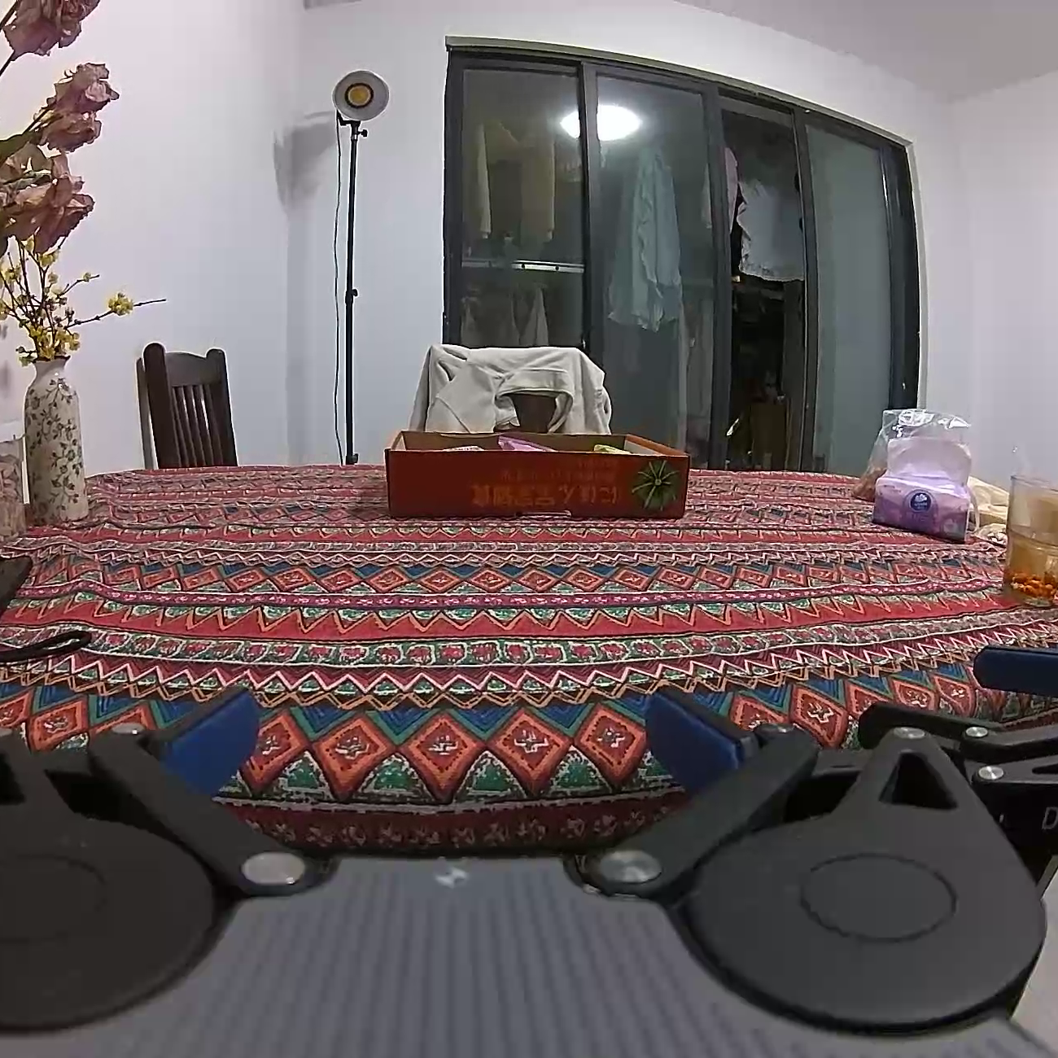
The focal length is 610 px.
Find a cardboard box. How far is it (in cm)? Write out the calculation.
Location: (574, 479)
Edge pixels: (387, 474), (687, 475)
Size in pixels = sqrt((687 - 387)**2 + (475 - 474)**2) = 300 px
Real size ~ 31.5 cm
Depth = focal length * real size / size in pixels = 610 * 31.5 / 300 = 64.0 cm
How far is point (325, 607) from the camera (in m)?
0.375
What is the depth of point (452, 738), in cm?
23.9
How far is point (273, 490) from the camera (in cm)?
76.1
